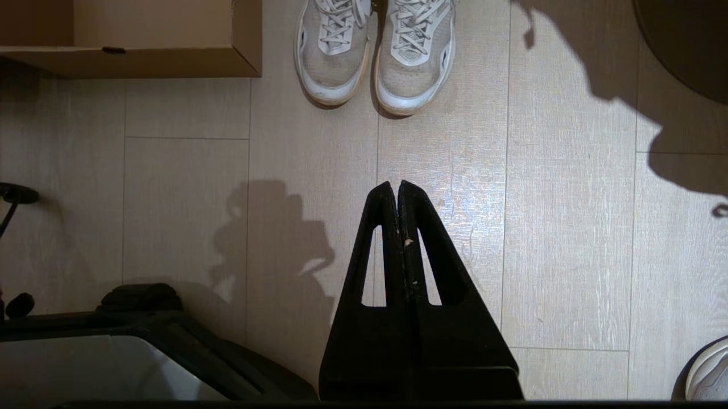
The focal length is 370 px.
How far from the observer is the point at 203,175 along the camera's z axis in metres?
0.59

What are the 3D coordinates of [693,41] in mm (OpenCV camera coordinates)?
(509, -253, 566)

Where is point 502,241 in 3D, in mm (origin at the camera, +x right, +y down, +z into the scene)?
(218, 60, 582)

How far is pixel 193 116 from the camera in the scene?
588 millimetres

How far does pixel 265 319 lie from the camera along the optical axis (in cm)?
59.1

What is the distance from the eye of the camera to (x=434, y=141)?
0.58 meters

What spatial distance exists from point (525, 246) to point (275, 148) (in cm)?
42.8

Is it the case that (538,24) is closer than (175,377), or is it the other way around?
(175,377)

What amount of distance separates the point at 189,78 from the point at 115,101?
0.415 ft

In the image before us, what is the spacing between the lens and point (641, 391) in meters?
0.58

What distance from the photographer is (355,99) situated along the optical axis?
0.58 metres

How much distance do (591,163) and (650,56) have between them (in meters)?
0.19

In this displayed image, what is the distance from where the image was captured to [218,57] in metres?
0.50

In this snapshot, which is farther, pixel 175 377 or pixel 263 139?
pixel 263 139

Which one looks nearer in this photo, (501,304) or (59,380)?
(59,380)

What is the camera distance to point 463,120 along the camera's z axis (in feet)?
1.89

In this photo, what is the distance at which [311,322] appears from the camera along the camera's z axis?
0.59 meters

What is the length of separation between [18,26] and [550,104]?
775 millimetres

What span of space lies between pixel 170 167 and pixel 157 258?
5.84 inches

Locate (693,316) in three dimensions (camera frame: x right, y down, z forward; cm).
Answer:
(52.6, 18.0, 58.1)

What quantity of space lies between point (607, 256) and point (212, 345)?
1.925 ft
